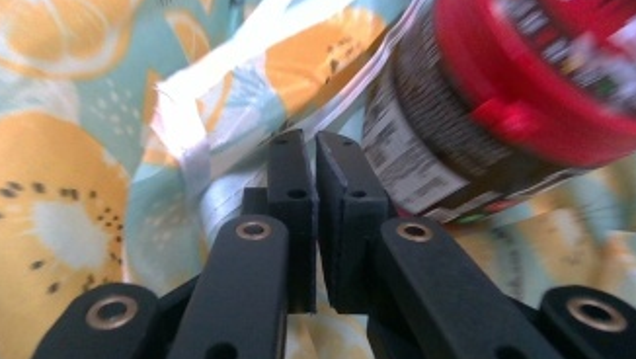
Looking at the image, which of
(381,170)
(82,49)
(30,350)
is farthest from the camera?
(381,170)

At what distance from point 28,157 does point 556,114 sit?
106mm

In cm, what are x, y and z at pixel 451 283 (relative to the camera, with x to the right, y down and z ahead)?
(1.9, 1.5, 6.3)

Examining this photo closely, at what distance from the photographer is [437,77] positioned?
0.107m

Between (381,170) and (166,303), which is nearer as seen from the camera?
(166,303)

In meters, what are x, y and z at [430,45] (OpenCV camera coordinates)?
(0.028, -0.034, 0.109)

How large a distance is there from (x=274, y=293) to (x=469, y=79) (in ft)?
0.227

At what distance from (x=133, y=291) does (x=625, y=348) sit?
0.066m

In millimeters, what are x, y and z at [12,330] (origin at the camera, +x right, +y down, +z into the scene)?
(-48, 24, 62)

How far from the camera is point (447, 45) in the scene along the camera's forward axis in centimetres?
10.3

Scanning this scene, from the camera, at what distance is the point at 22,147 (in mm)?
72

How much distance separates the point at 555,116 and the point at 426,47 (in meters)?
0.034

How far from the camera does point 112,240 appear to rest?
0.078 m

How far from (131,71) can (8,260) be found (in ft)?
0.169

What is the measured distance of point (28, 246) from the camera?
2.61 inches

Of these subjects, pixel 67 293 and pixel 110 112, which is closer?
pixel 67 293

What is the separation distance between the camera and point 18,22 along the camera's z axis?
0.265ft

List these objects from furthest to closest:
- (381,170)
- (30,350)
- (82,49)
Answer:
(381,170)
(82,49)
(30,350)

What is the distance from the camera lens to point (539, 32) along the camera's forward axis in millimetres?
94

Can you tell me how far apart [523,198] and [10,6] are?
5.37 inches

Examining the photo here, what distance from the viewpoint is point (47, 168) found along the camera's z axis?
0.074 metres

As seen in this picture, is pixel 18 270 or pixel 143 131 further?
pixel 143 131

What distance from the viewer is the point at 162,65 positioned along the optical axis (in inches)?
4.16
